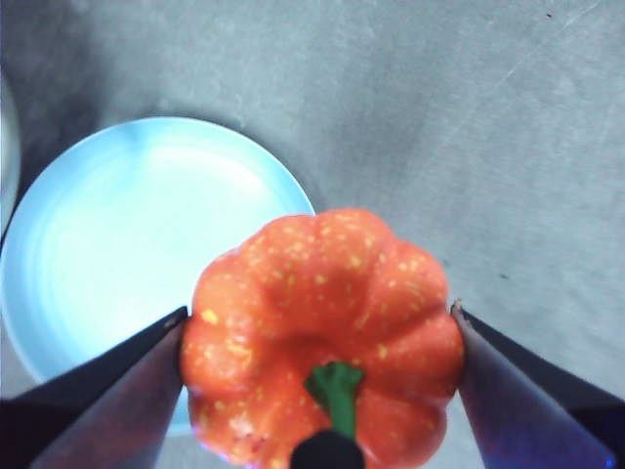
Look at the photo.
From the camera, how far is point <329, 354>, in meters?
0.107 meters from the camera.
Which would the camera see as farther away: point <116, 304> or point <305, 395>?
Probably point <116, 304>.
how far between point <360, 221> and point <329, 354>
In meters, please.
I'd say 0.035 meters.
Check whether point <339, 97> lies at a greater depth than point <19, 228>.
yes
